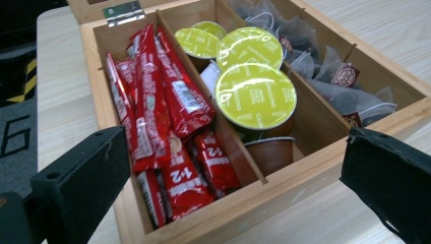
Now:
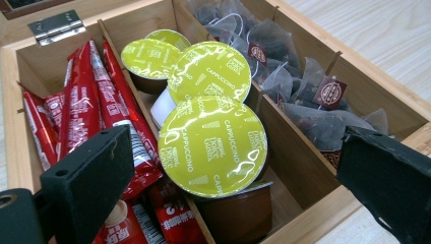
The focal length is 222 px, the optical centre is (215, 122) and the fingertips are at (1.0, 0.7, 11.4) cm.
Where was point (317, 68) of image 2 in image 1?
[336, 57]
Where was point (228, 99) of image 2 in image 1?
[266, 65]
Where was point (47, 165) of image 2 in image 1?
[121, 107]
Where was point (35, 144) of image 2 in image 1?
[112, 92]
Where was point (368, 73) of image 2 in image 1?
[378, 60]
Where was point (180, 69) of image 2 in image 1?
[226, 46]
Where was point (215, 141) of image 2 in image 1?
[257, 91]
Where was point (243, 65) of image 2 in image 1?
[277, 46]
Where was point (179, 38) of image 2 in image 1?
[219, 29]
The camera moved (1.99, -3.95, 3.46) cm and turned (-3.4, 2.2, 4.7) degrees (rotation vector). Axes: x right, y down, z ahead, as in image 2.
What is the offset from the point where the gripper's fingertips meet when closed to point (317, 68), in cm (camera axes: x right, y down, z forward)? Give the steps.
Match in image 1: (336, 57)
Lens distortion: small
Corrected for the turn = (336, 57) rotated by (3.4, -2.2, -4.7) degrees = (321, 34)
Shift in y = 34 − 68 = -34 px
Pixels from centre = 34 − 122 = -88 px
Depth = (focal length × move down − pixels from centre × move ahead) / shift = (222 × (-3.95) − (-88) × 3.46) / (-34) = (-876.9 − (-304.48)) / (-34) = -572.42 / (-34) = 16.8 cm
Right of the camera = (x − centre x) × depth / focal length = (317 − 215) × 16.8 / 222 = 7.7 cm
Down from the camera = (y − centre y) × depth / focal length = (68 − 122) × 16.8 / 222 = -4.1 cm
Offset = (right, down, depth) − fingertips = (7.7, -4.1, 16.8) − (1.0, 0.7, 11.4) = (6.7, -4.8, 5.4) cm
Between the fingers? no
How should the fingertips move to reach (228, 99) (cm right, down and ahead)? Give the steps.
Match in image 1: (266, 65)
Lens distortion: small
Corrected for the turn = (266, 65) rotated by (3.4, -2.2, -4.7) degrees = (253, 48)
Shift in y = 48 − 99 = -51 px
Pixels from centre = 48 − 122 = -74 px
Depth = (focal length × move down − pixels from centre × move ahead) / shift = (222 × (-3.95) − (-74) × 3.46) / (-51) = (-876.9 − (-256.04)) / (-51) = -620.86 / (-51) = 12.2 cm
Right of the camera = (x − centre x) × depth / focal length = (228 − 215) × 12.2 / 222 = 0.7 cm
Down from the camera = (y − centre y) × depth / focal length = (99 − 122) × 12.2 / 222 = -1.3 cm
Offset = (right, down, depth) − fingertips = (0.7, -1.3, 12.2) − (1.0, 0.7, 11.4) = (-0.3, -2.0, 0.8) cm
Between the fingers? maybe
